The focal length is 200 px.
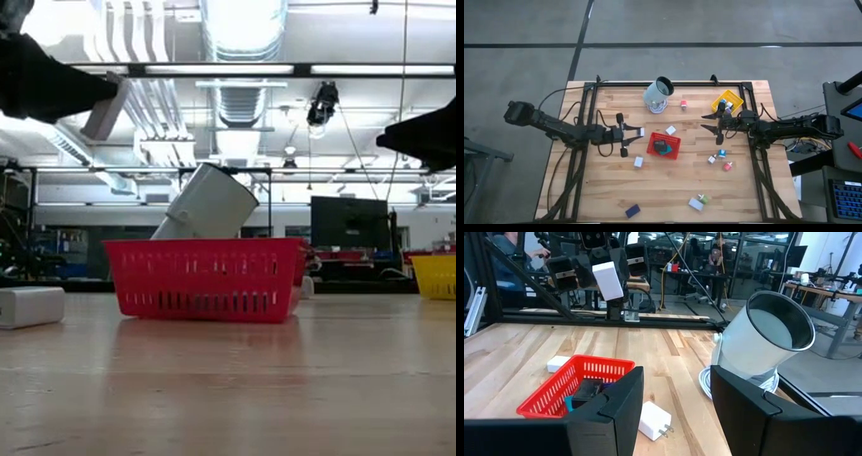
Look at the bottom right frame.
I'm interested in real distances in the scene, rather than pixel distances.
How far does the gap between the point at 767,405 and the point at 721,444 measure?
0.26 m

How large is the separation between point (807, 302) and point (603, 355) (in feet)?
12.55

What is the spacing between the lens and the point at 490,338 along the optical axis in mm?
524

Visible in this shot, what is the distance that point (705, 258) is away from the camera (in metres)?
4.13

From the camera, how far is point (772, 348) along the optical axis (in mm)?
281

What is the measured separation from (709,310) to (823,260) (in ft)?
6.83

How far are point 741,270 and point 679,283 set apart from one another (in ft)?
4.40

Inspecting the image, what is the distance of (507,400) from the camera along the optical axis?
326 mm

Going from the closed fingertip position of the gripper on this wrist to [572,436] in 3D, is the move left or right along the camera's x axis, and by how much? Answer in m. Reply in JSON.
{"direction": "left", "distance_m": 0.027}

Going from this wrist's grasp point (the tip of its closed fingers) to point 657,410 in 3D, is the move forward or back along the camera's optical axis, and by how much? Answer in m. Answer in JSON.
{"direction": "forward", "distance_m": 0.190}

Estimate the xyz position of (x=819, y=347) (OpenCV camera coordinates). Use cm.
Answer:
(238.7, 9.1, 303.1)

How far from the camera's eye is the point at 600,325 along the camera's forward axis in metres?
0.68

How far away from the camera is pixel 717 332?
29.27 inches

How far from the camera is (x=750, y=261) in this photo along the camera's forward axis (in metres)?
4.27

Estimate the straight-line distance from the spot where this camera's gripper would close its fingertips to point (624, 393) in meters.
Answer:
0.04

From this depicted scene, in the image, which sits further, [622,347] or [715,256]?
[715,256]

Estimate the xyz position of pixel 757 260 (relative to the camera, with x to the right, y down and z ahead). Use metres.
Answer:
(2.013, -1.727, 4.258)

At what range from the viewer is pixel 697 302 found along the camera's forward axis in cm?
448.8

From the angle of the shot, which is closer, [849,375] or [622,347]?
[622,347]

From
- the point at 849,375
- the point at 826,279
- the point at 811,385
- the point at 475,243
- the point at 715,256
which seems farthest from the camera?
the point at 715,256

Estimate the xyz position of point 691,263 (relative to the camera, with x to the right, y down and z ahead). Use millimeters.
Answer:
(599, -1596, 4146)

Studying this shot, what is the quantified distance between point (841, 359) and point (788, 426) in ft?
12.29

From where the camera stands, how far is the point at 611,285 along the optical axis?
1.078ft

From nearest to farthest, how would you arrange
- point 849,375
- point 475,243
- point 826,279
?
point 475,243, point 849,375, point 826,279

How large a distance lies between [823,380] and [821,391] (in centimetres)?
32.1

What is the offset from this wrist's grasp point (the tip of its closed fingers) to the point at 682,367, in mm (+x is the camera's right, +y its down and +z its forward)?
(36, 42, 370)
